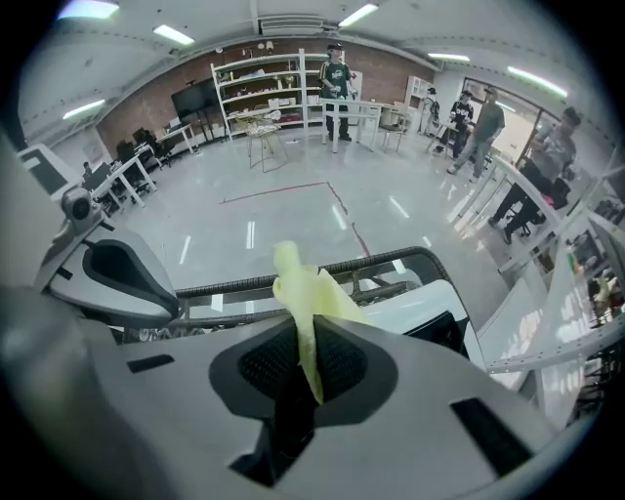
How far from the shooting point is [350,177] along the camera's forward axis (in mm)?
1630

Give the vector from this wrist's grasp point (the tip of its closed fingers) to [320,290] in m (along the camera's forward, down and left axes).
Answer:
(0.014, -0.014, -0.016)

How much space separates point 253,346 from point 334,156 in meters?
2.41

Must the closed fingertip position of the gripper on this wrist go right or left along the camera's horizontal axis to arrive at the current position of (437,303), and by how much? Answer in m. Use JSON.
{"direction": "right", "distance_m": 0.132}

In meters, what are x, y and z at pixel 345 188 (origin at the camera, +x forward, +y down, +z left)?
(1.485, -0.593, -0.380)

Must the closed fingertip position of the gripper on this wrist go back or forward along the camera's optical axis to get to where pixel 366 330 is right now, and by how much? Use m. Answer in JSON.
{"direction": "back", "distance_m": 0.032}

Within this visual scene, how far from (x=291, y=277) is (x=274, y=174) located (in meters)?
1.91

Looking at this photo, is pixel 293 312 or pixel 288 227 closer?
pixel 293 312

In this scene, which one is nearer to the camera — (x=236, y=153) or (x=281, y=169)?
(x=281, y=169)

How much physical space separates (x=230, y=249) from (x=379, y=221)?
1.25 meters

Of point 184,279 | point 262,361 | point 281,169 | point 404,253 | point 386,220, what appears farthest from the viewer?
point 281,169

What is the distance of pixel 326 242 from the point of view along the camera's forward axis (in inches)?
42.66

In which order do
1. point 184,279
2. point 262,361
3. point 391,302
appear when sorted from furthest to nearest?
point 184,279 → point 391,302 → point 262,361

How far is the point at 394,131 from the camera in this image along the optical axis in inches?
75.22

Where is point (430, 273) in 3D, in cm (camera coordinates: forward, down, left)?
(21.4, 5.2, -21.3)

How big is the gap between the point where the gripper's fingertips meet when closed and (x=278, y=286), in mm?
28

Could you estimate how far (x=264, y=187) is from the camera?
1.57m

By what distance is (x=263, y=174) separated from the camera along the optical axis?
1.76m

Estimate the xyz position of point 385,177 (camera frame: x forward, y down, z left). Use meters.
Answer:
(1.640, -0.850, -0.956)

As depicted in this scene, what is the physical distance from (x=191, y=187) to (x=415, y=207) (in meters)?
2.91

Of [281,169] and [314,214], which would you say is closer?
[314,214]

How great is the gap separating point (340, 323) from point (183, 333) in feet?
0.85

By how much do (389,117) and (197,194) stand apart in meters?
5.03

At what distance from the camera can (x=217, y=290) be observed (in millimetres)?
210

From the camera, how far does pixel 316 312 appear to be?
0.11 metres

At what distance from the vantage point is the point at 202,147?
3.10m

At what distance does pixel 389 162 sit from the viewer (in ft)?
6.25
